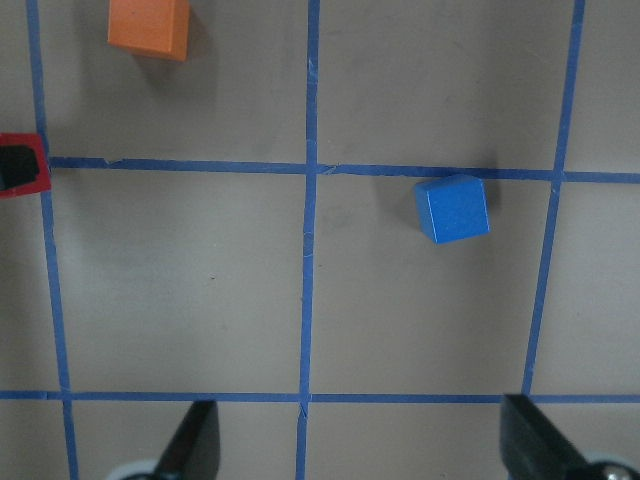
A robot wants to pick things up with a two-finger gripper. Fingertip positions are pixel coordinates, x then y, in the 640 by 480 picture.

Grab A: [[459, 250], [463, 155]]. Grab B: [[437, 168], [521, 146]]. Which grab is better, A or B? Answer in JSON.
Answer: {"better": "A", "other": "slips"}

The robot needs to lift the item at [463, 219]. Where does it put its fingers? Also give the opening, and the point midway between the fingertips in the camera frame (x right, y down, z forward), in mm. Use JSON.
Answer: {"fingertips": [[407, 220], [490, 200]], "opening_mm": 78, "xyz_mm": [116, -27, 427]}

